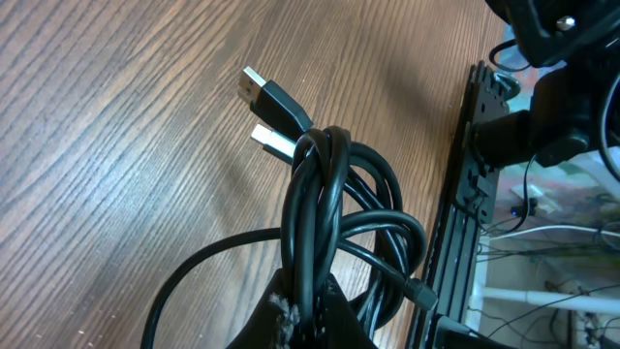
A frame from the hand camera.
Q: Check which of the point at (486,299) and the point at (448,229) is farther from the camera.
A: The point at (486,299)
Q: Give me the depth of the point at (179,234). No need to be exact.
A: ~0.25 meters
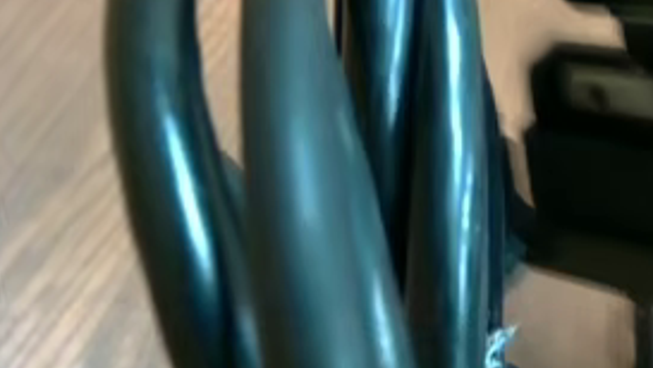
Q: Give me the depth of the point at (171,127). No need to be exact.
A: ~0.07 meters
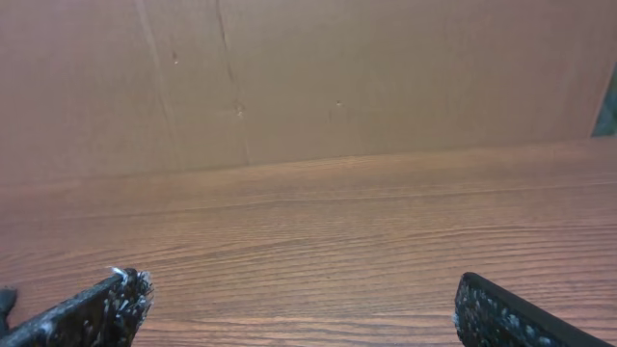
Q: Give me the depth of the point at (257,104). No need to be exact.
A: ~0.59 meters
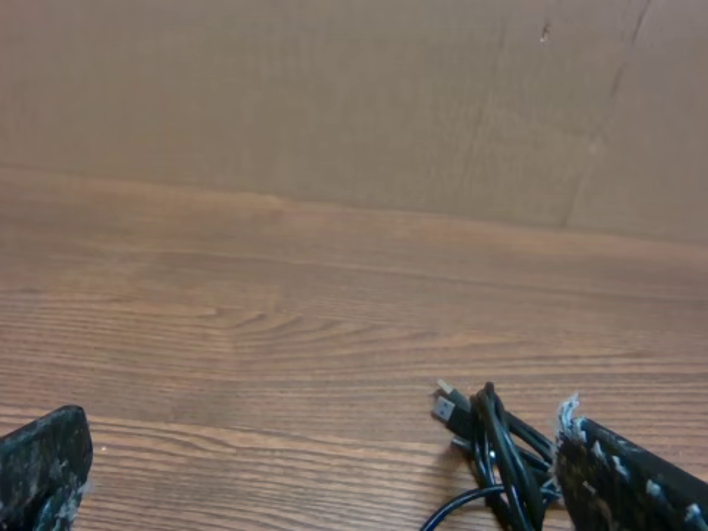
Q: Give me the depth of the point at (353,294). No need to be exact.
A: ~0.44 meters
